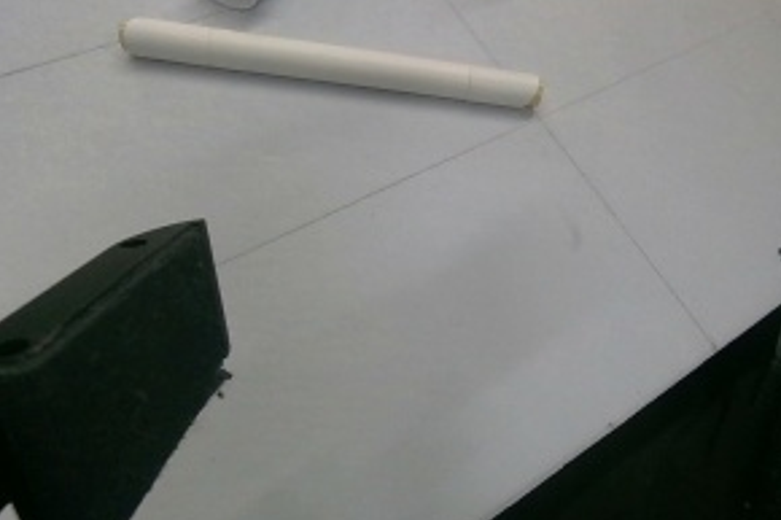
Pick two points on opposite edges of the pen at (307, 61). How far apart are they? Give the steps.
Physical size ≈ 14.6 cm
Endpoints: (118, 34), (539, 95)
Apparent size = √((539 − 118)² + (95 − 34)²) = 425 px
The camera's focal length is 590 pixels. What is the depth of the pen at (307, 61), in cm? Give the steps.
Distance from the camera = focal length × physical size / apparent size = 590 × 14.6 / 425 = 20.3 cm
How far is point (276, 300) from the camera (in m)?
0.178
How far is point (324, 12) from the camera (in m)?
0.223
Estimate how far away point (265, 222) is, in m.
0.186
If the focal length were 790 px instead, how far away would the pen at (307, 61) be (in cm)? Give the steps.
Distance from the camera = focal length × physical size / apparent size = 790 × 14.6 / 425 = 27.1 cm
